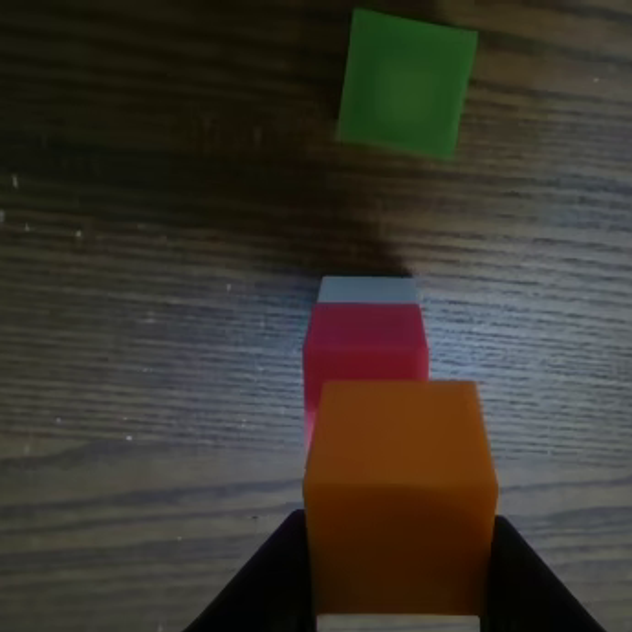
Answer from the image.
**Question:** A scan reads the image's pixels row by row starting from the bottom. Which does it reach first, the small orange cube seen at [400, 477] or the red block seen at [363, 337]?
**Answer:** the small orange cube

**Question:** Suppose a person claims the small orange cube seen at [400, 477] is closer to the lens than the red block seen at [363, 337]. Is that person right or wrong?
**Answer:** right

